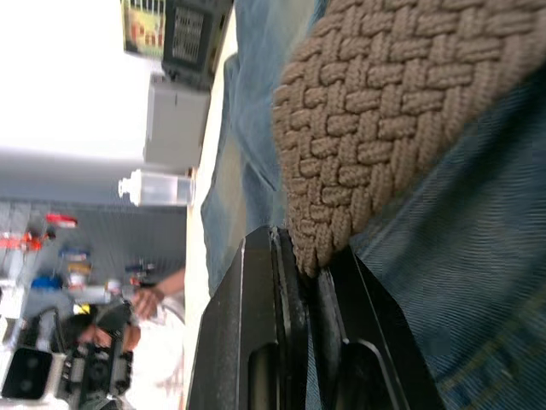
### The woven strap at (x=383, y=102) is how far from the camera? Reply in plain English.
Looking through the camera, the woven strap at (x=383, y=102) is about 2.4 in away.

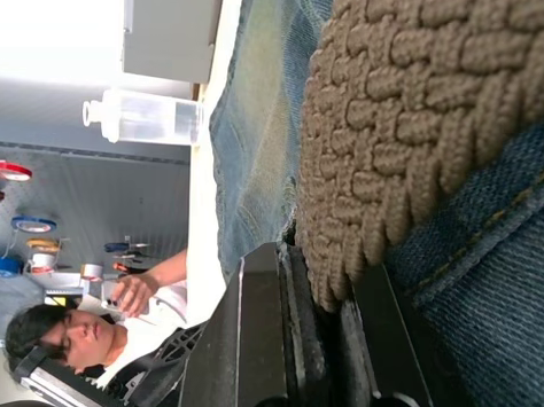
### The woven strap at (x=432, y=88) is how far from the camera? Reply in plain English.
Looking through the camera, the woven strap at (x=432, y=88) is about 2.2 in away.

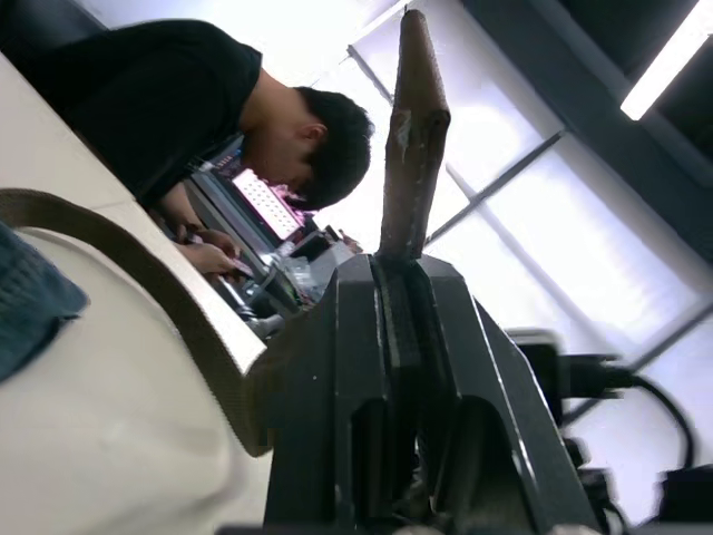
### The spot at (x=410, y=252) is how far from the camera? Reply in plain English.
Looking through the camera, the spot at (x=410, y=252) is about 3.3 in away.

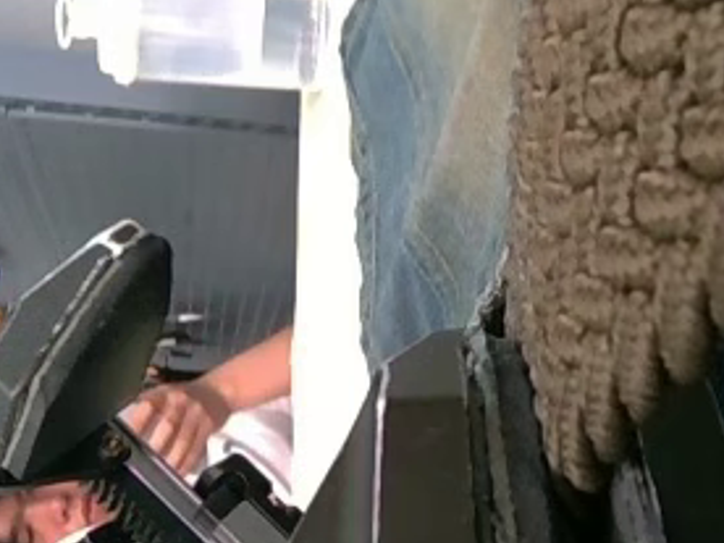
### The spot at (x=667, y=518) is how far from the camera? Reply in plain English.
Looking through the camera, the spot at (x=667, y=518) is about 2.4 in away.

